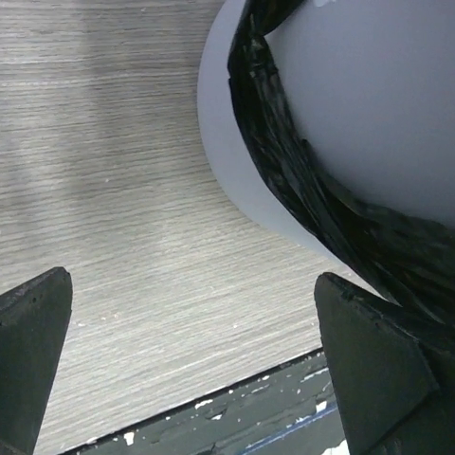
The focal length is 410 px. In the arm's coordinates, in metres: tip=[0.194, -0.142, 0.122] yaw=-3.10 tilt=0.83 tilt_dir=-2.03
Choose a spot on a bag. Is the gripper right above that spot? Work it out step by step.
Bag: at (329, 218)
Going straight down, the gripper lands at: (109, 232)
Gap right in the picture ≈ 0.038 m
Gap up in the picture ≈ 0.023 m
Picture right, in the arm's axes = (cos(yaw), sin(yaw)) = (cos(-3.10), sin(-3.10)) = (-0.999, -0.042)
Picture up, in the arm's axes = (-sin(yaw), cos(yaw)) = (0.042, -0.999)
Move = gap right · picture right + gap up · picture up = 0.038 · (-0.999, -0.042) + 0.023 · (0.042, -0.999) = (-0.037, -0.025) m
Goal = tip + move = (0.194, -0.142) + (-0.037, -0.025) = (0.157, -0.167) m
Length of the move = √((-0.037)² + (-0.025)²) = 0.045 m
Lined up (within 0.02 m)? 0.045 ≥ 0.02, so no
